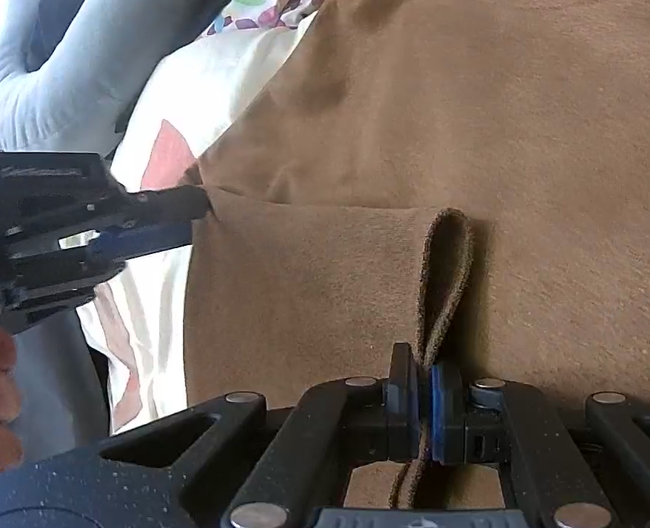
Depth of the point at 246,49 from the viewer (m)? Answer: I'd say 0.339 m.
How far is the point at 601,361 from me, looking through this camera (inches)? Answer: I'd say 4.8 in.
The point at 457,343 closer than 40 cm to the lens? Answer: yes
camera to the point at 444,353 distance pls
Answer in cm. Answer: It's 16.5 cm away.
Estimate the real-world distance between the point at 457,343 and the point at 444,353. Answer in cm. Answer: I'd say 0.6 cm.
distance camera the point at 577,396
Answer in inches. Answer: Roughly 4.9 in.
